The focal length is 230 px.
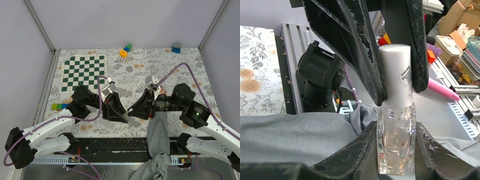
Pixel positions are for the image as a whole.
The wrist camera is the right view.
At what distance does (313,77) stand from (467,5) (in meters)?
2.929

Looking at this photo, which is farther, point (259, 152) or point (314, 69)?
point (314, 69)

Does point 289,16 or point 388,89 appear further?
point 289,16

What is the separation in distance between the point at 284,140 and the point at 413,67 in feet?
1.182

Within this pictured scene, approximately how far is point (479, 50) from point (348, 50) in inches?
99.91

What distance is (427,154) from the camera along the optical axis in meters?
0.086

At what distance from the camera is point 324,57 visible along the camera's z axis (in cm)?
44.7

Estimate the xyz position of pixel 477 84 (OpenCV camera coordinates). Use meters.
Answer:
(1.308, -0.071, 2.335)

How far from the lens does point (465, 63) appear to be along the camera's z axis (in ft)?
7.687

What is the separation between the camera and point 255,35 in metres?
0.668

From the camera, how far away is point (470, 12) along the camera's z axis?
2822 mm

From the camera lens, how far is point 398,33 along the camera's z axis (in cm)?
12.2

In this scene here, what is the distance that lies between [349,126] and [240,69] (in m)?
0.296

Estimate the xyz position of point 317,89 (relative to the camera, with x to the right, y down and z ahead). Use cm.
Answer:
(-8.6, 0.0, 49.5)

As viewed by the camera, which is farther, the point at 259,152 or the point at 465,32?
the point at 465,32

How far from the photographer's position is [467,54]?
2339 millimetres

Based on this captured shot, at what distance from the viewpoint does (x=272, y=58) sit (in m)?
0.622
